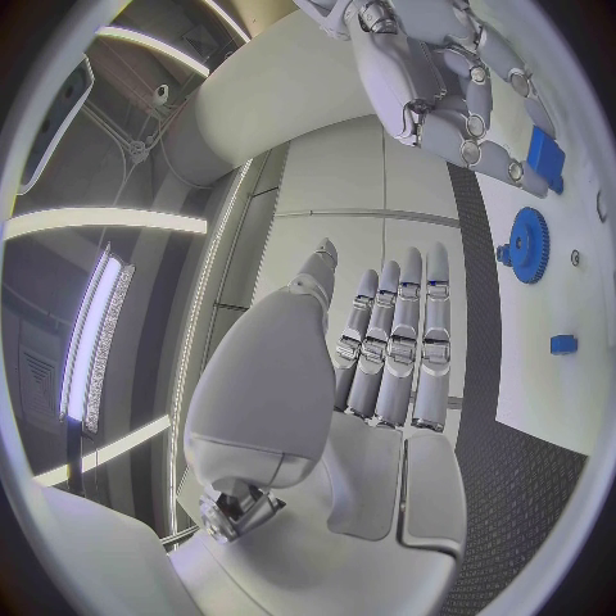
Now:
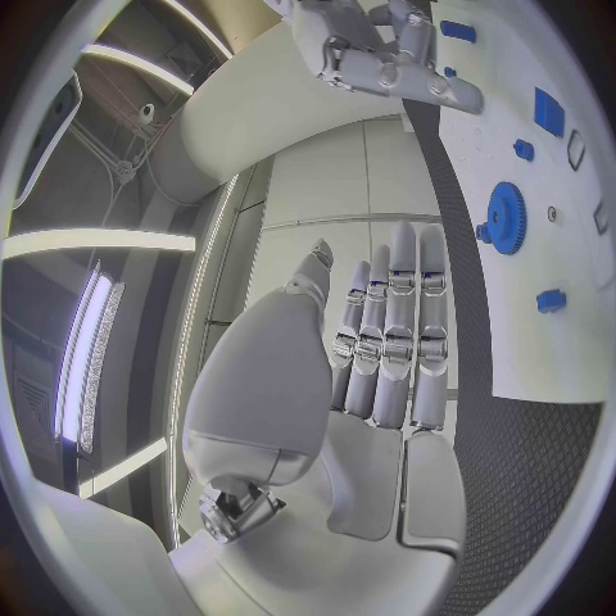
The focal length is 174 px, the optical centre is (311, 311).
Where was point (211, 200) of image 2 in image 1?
[224, 184]
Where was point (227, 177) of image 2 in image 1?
[241, 161]
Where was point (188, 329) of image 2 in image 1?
[196, 310]
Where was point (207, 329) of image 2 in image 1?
[215, 312]
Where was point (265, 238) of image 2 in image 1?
[276, 225]
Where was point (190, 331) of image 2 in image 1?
[198, 313]
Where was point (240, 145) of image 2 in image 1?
[255, 130]
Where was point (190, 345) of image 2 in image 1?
[198, 327]
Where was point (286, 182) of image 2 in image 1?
[301, 171]
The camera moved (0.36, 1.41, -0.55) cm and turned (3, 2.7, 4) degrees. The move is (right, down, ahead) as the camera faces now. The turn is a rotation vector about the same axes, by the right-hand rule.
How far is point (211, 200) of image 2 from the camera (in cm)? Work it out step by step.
In image 1: (224, 184)
Lens distortion: too large to triangulate
Estimated depth ≈ 158.5 cm
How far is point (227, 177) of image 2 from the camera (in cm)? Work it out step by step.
In image 1: (241, 161)
Lens distortion: too large to triangulate
Estimated depth ≈ 142.9 cm
